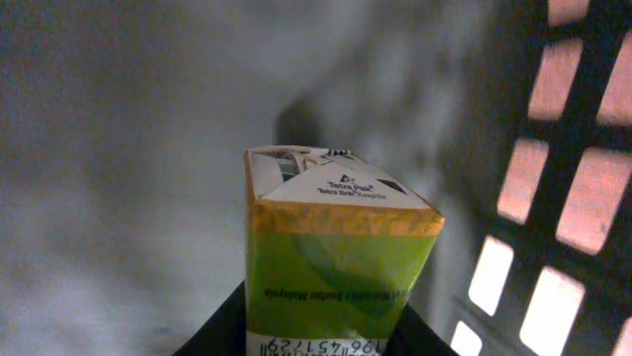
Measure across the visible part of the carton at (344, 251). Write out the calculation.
True size ~ 3.4 cm
Endpoints: (247, 251), (430, 251)
Size in pixels = 430 - 247 = 183 px
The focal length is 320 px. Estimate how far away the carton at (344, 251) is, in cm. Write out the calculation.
Distance from the camera = focal length * true size / size in pixels = 320 * 3.4 / 183 = 5.9 cm
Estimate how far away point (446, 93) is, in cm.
11.9
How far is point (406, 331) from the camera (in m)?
0.065
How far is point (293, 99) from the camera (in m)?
0.112
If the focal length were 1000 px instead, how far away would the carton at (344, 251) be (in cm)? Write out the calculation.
Distance from the camera = focal length * true size / size in pixels = 1000 * 3.4 / 183 = 18.6 cm
